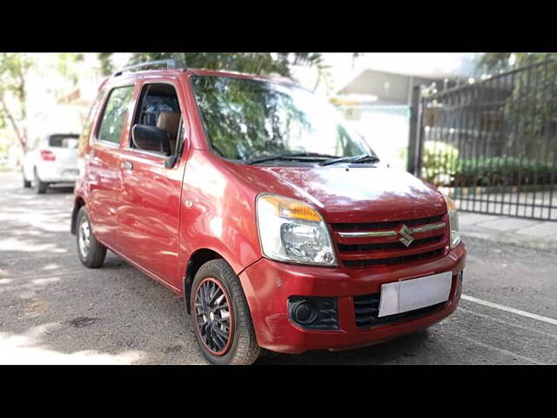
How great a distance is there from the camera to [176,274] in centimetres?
361

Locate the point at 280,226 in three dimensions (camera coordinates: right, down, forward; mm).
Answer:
(12, 98, 2832)

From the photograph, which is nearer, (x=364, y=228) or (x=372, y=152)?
(x=364, y=228)

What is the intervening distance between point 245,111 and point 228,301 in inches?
66.6

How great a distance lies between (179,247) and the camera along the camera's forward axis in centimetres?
351

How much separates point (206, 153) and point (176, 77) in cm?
89

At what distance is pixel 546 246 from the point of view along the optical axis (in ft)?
22.2

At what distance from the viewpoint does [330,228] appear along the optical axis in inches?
111

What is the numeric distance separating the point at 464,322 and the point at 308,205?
2029 millimetres

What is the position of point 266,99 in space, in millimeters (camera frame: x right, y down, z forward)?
(-98, -910, 4285)

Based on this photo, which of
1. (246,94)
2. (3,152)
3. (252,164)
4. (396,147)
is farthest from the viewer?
(3,152)

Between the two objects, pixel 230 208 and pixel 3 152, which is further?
pixel 3 152

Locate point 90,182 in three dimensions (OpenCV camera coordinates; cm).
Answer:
(-188, -26, 513)

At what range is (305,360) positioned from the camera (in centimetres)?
339

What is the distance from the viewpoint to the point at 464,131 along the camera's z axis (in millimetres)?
9906

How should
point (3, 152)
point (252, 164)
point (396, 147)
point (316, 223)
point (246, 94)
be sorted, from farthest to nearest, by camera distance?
point (3, 152) → point (396, 147) → point (246, 94) → point (252, 164) → point (316, 223)

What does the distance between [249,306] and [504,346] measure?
6.40 feet

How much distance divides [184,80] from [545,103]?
8.38m

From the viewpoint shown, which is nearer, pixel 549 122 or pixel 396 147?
pixel 549 122

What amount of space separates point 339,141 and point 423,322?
1.77 metres

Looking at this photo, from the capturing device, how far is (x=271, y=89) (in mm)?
4391

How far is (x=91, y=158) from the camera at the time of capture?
5109 mm

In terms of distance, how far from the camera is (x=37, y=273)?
5.37 meters
